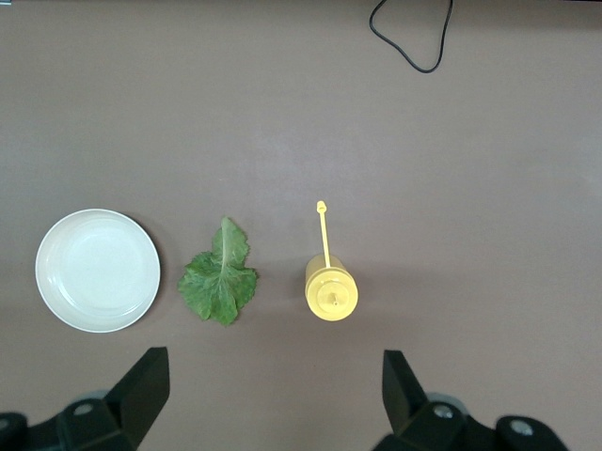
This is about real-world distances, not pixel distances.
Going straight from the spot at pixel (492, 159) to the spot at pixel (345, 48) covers 12 inches.
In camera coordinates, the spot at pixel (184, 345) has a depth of 24 inches.
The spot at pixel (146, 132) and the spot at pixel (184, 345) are 14 inches apart.
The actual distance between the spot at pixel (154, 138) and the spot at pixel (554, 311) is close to 28 inches.
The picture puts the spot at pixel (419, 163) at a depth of 23 inches.
